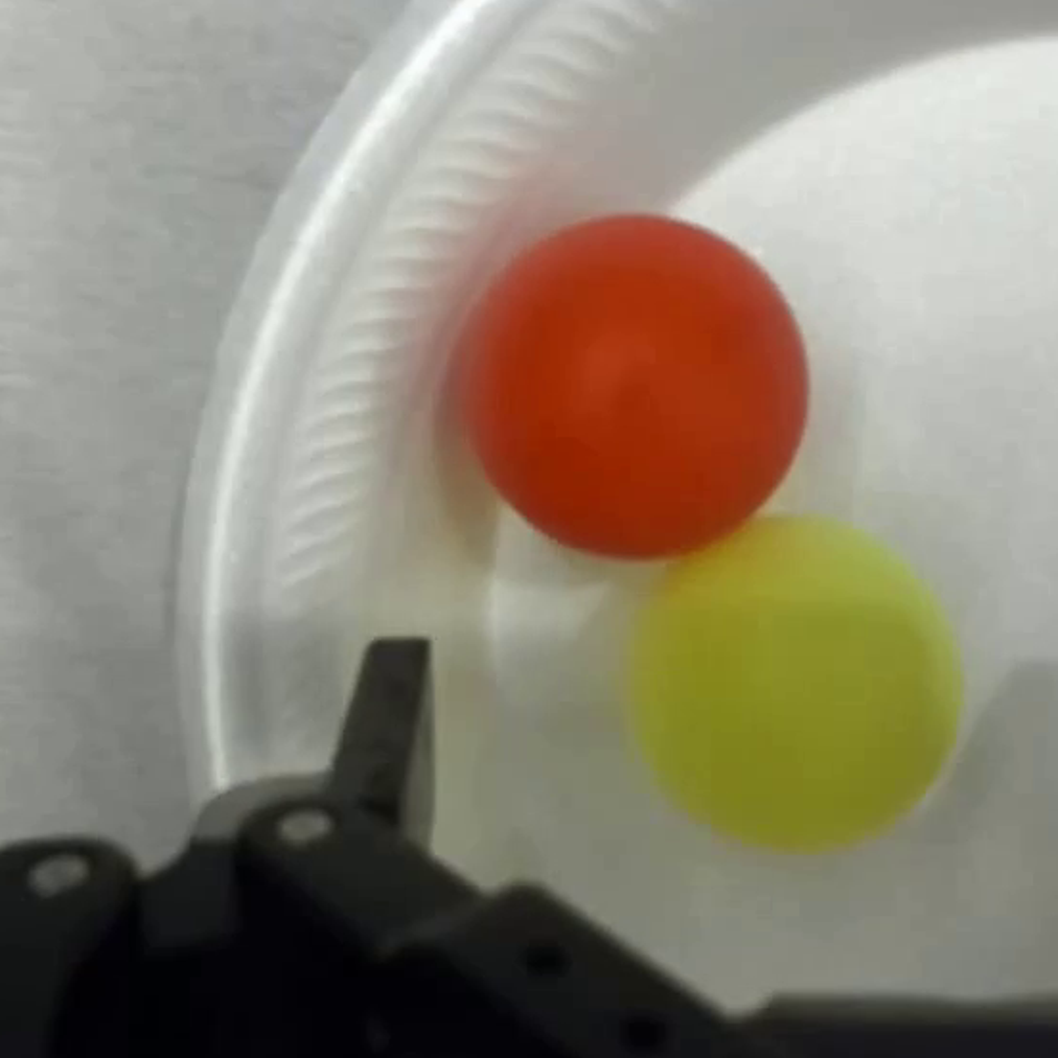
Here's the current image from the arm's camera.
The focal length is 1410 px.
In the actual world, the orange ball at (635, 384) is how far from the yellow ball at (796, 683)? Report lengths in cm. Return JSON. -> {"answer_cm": 4.3}
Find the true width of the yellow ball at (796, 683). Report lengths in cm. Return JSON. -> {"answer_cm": 4.1}
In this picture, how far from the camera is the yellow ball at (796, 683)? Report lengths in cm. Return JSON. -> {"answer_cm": 16.8}
